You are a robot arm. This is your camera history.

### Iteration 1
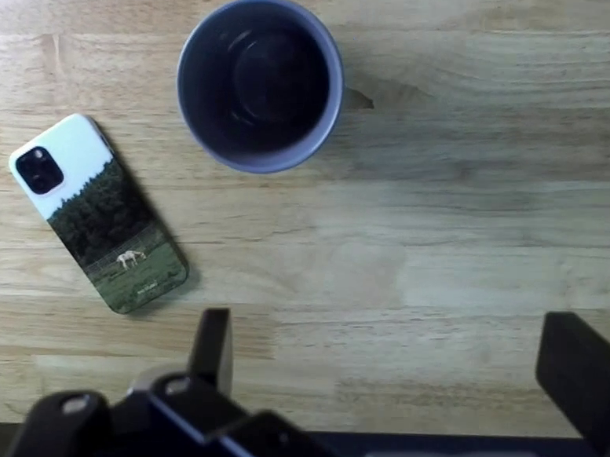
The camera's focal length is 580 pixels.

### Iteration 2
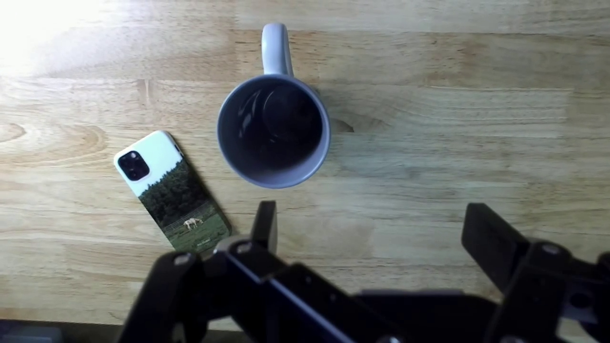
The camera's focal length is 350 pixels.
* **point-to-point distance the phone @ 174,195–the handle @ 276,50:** 226 millimeters
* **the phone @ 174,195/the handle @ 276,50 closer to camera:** the handle
